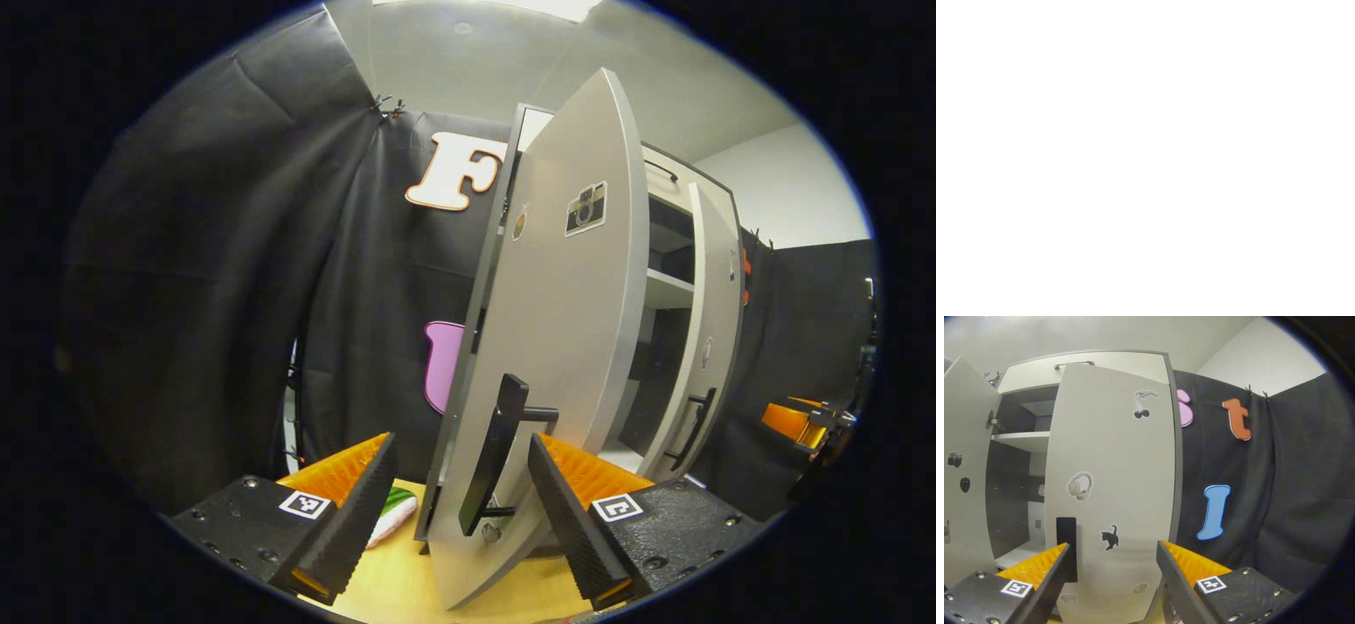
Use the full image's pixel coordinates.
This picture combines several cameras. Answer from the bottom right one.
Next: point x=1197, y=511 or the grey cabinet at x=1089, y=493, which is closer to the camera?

The grey cabinet at x=1089, y=493.

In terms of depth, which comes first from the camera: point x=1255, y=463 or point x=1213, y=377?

Point x=1255, y=463.

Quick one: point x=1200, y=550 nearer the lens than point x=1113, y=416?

No.

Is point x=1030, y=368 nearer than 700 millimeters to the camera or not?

Yes.

